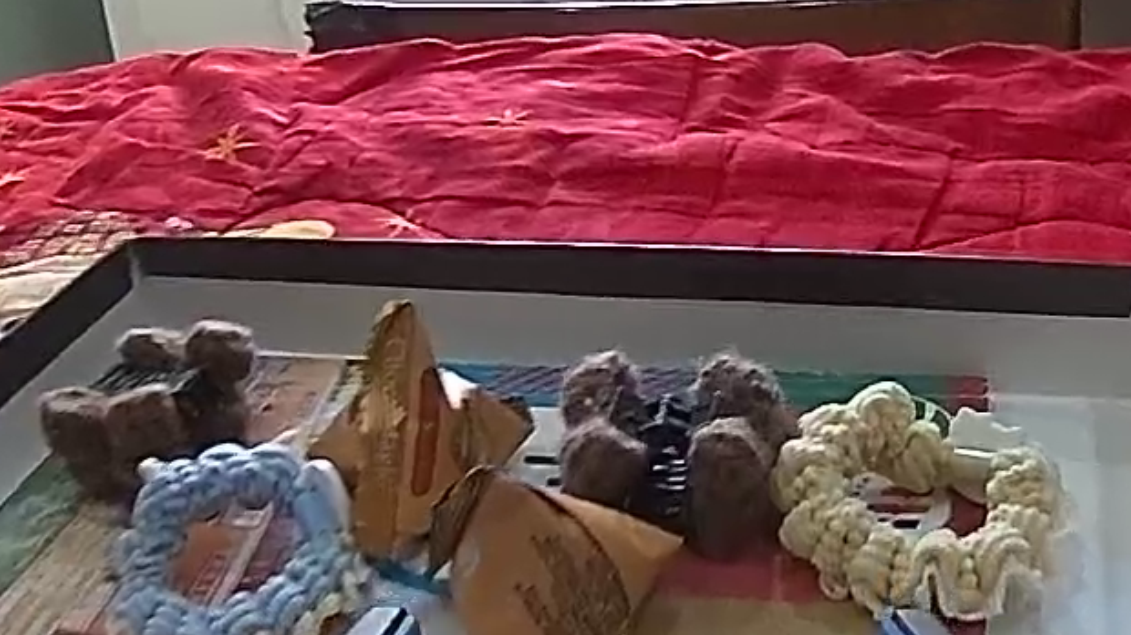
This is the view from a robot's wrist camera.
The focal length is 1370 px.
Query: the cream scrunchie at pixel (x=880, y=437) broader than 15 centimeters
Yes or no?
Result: no
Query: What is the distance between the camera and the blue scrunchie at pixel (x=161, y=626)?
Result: 28.2 centimeters.
